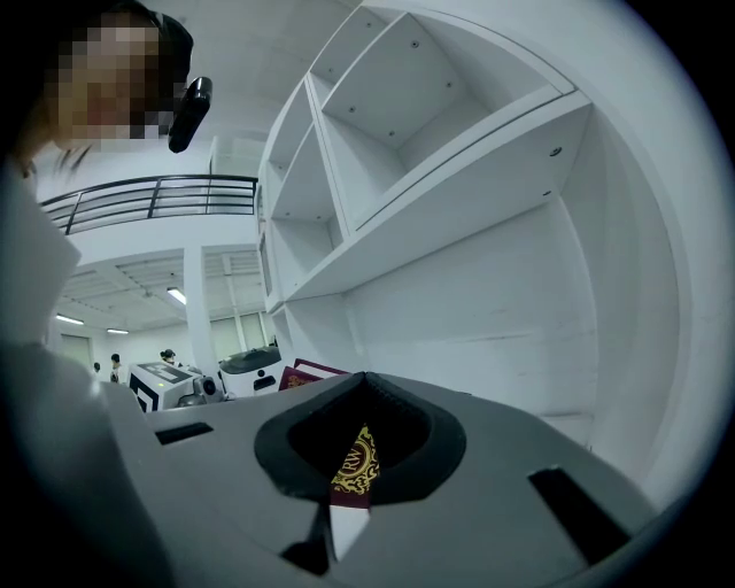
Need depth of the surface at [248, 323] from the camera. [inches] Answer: 235.7 inches
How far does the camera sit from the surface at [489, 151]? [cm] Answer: 9.5 centimetres
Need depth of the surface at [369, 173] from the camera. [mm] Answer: 287 millimetres
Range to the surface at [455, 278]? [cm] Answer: 36.3 centimetres
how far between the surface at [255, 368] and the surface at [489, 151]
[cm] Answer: 143.0 centimetres
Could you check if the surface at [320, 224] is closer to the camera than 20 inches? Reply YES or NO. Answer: NO
